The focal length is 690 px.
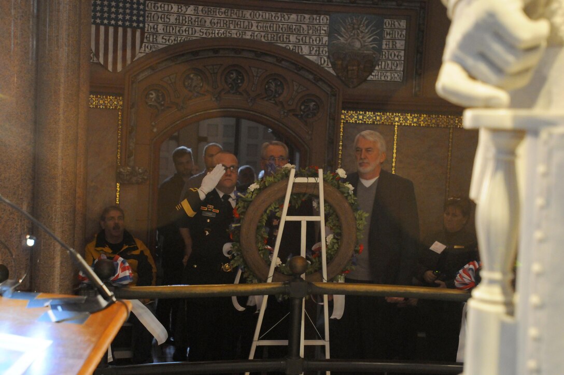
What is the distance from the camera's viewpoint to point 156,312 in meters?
6.41

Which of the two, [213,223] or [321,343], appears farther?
[213,223]

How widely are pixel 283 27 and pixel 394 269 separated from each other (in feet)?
9.66

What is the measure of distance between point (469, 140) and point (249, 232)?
3.53 metres

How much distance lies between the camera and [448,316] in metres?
5.43

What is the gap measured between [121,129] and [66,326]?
5276 mm

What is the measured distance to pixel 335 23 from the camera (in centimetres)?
748

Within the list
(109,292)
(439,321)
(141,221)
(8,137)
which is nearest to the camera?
(109,292)

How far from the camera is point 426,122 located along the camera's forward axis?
7586 millimetres

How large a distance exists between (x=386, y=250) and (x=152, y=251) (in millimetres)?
2556

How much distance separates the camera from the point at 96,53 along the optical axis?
7168 mm

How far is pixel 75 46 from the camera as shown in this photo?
496 cm

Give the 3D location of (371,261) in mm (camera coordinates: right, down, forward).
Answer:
(781, 643, 6043)

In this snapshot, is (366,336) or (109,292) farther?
(366,336)

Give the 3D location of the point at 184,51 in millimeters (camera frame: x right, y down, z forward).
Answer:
(-1032, -1435, 7309)

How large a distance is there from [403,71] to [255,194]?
10.5ft

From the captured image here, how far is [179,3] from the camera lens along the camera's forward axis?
7301mm

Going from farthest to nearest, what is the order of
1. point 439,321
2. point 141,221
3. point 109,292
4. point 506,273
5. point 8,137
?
point 141,221
point 439,321
point 8,137
point 109,292
point 506,273

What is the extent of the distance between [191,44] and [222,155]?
185 centimetres

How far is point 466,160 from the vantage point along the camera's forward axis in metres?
7.59

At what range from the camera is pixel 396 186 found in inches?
251

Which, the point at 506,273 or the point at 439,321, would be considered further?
the point at 439,321

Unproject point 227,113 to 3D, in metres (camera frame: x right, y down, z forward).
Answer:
(-0.59, -0.80, 7.49)
